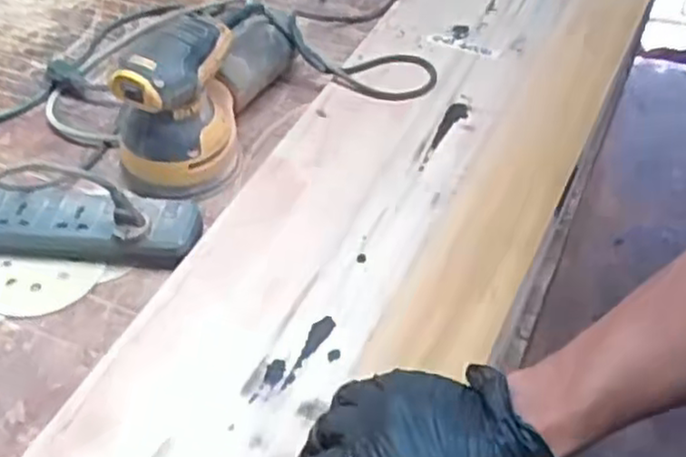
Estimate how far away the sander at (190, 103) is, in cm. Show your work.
Opposite edges: (198, 13), (198, 196)
Real span: about 18.8 cm
Span in the image = 196 - 13 = 183 px
Focal length: about 720 px
Depth = focal length * real span / span in the image = 720 * 18.8 / 183 = 74.0 cm
